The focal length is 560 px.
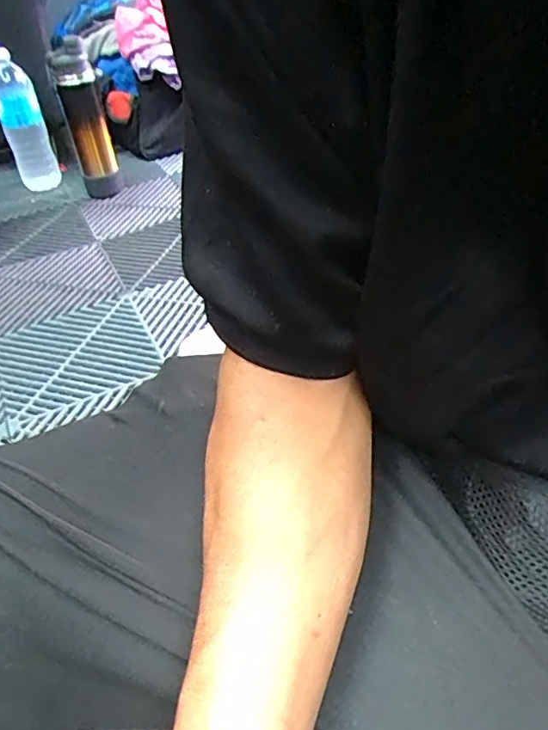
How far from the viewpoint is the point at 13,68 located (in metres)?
1.02

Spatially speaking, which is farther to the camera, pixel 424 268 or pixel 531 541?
pixel 531 541

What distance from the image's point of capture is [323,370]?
0.28 meters

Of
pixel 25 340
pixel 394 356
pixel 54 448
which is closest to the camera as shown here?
pixel 394 356

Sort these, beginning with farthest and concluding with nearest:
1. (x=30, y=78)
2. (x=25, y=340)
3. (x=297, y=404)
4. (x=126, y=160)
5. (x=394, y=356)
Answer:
(x=126, y=160) > (x=30, y=78) > (x=25, y=340) > (x=297, y=404) > (x=394, y=356)

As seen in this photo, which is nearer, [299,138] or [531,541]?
[299,138]

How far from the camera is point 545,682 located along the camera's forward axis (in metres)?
0.26

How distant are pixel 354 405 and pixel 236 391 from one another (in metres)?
0.06

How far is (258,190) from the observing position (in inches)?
8.87

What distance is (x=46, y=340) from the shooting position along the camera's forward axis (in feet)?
2.47

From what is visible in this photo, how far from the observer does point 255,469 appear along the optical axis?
261 mm

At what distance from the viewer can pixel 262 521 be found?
249 millimetres

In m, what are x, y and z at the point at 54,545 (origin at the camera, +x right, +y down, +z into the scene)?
(-0.123, 0.101, 0.305)

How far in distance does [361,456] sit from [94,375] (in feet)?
1.60

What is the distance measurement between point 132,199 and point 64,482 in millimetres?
838

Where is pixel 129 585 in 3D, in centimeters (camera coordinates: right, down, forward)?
(-8.0, 12.1, 30.0)

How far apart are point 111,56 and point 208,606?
1.21 meters

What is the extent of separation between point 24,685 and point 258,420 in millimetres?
198

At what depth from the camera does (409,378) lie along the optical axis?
24.8 cm

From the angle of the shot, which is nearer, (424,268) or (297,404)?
(424,268)

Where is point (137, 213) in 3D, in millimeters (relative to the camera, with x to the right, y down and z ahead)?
(-250, -276, 1018)

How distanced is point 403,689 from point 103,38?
128.7cm

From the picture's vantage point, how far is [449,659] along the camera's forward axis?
27.3 centimetres
